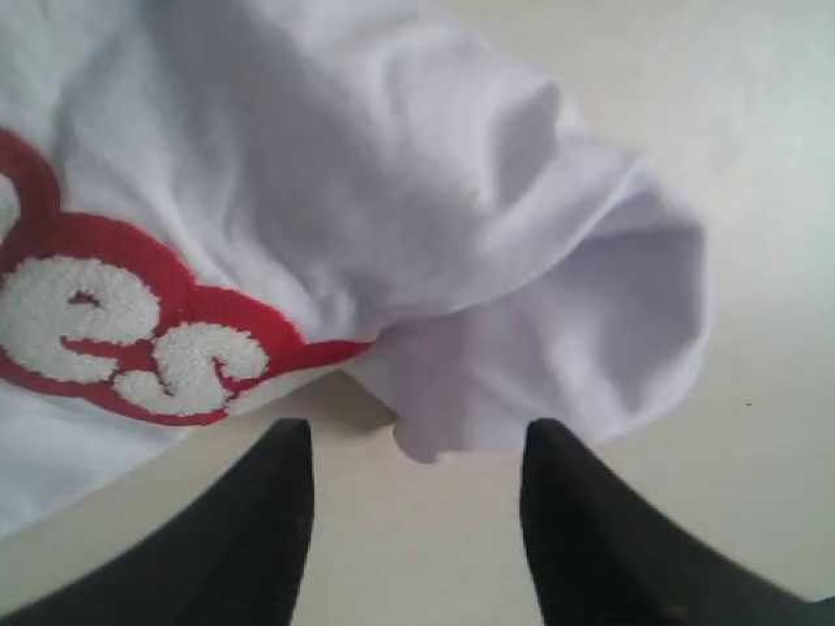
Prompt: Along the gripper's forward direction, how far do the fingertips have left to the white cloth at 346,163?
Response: 66 mm

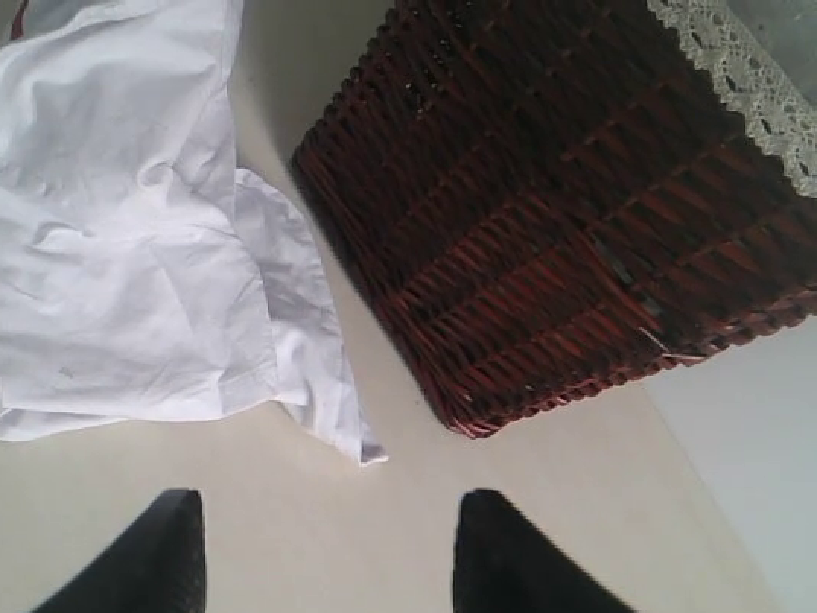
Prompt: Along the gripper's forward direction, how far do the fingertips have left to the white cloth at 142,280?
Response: 402 mm

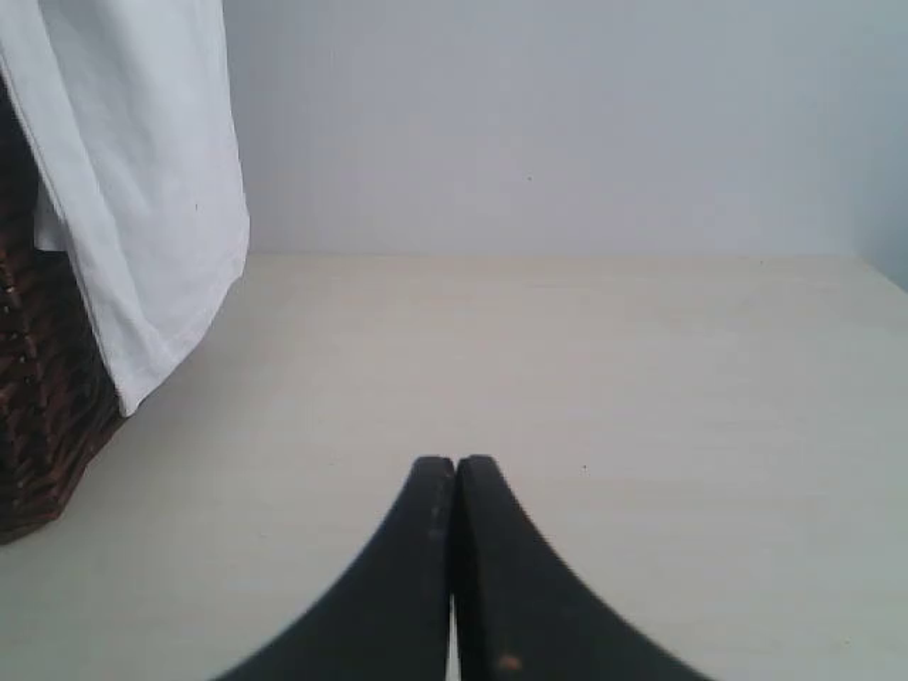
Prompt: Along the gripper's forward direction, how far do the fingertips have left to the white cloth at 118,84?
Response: 240 mm

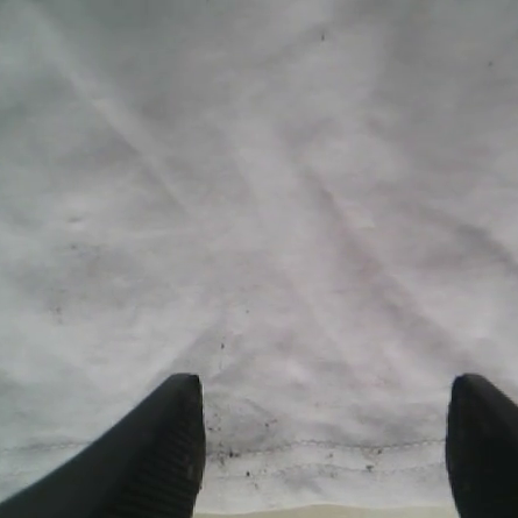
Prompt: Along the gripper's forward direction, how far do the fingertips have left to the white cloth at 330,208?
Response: 45 mm

